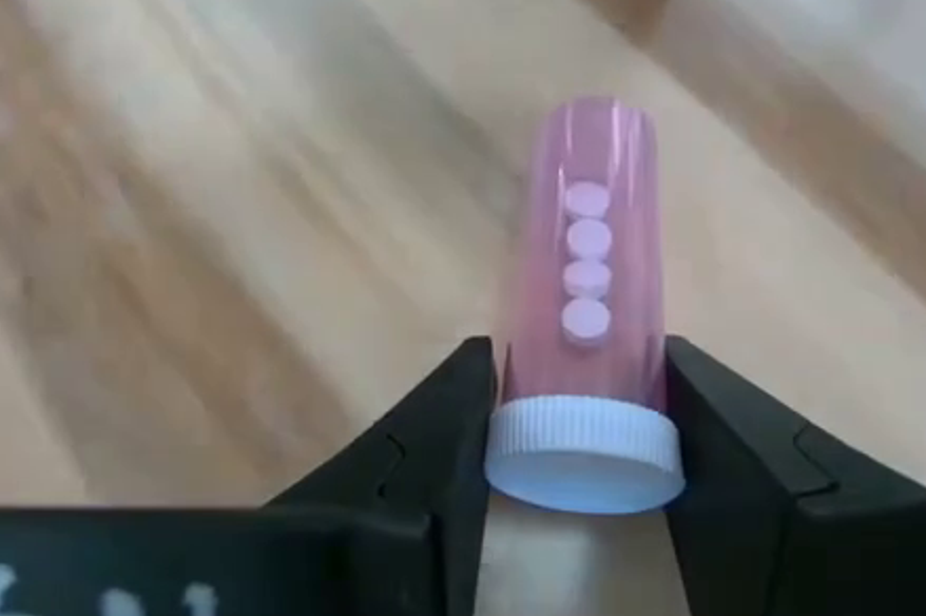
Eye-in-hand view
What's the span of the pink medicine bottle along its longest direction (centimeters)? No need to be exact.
6 centimeters, roughly.

